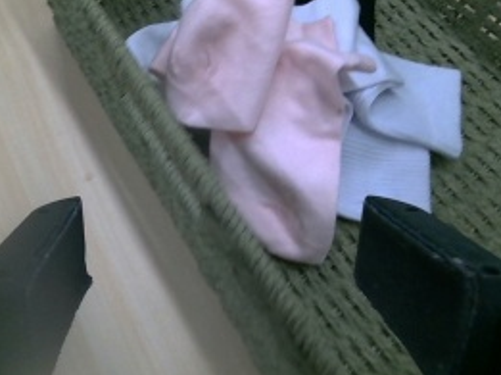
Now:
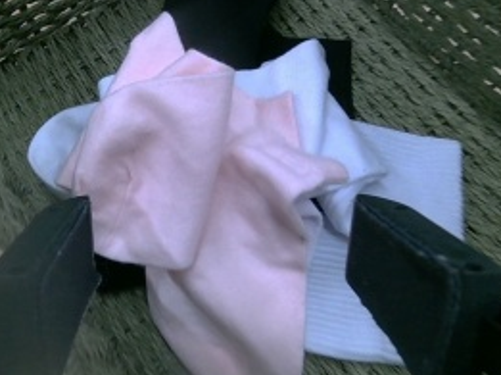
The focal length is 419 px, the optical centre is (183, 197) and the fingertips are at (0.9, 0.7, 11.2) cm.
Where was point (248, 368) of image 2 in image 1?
[292, 215]
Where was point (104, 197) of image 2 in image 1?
[190, 74]
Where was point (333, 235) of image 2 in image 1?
[359, 128]
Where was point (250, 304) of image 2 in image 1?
[297, 163]
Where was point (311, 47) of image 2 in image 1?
out of view
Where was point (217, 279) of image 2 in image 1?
[272, 144]
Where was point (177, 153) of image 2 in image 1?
[250, 40]
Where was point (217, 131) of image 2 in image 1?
[282, 23]
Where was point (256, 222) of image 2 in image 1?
[303, 101]
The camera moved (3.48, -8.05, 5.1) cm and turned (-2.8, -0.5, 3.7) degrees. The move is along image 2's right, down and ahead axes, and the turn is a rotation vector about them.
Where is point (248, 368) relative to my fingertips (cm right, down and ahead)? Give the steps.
Match in image 1: (292, 215)
Lens distortion: small
Without the rotation = (292, 215) rotated by (2.8, 0.5, -3.7) degrees = (296, 187)
Parallax in y = 187 - 368 = -181 px
Pixels from centre = 187 - 197 = -10 px
Depth = (focal length * move down - pixels from centre * move ahead) / parallax = (419 * (-8.05) - (-10) * 5.1) / (-181) = (-3372.95 - (-51)) / (-181) = -3321.95 / (-181) = 18.4 cm
Right of the camera = (x - centre x) * depth / focal length = (248 - 183) * 18.4 / 419 = 2.9 cm
Down from the camera = (y - centre y) * depth / focal length = (368 - 197) * 18.4 / 419 = 7.5 cm
From the fingertips = (right, down, depth) - fingertips = (2.9, 7.5, 18.4) - (0.9, 0.7, 11.2) = (2.0, 6.8, 7.2) cm
Between the fingers? no
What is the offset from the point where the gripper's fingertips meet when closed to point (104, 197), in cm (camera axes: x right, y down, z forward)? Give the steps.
Match in image 1: (190, 74)
Lens distortion: small
Without the rotation = (190, 74) rotated by (2.8, 0.5, -3.7) degrees = (185, 51)
Parallax in y = 51 - 197 = -146 px
Pixels from centre = 51 - 197 = -146 px
Depth = (focal length * move down - pixels from centre * move ahead) / parallax = (419 * (-8.05) - (-146) * 5.1) / (-146) = (-3372.95 - (-744.6)) / (-146) = -2628.35 / (-146) = 18.0 cm
Right of the camera = (x - centre x) * depth / focal length = (104 - 183) * 18.0 / 419 = -3.4 cm
Down from the camera = (y - centre y) * depth / focal length = (197 - 197) * 18.0 / 419 = 0.0 cm
From the fingertips = (right, down, depth) - fingertips = (-3.4, 0.0, 18.0) - (0.9, 0.7, 11.2) = (-4.3, -0.7, 6.8) cm
Between the fingers? no
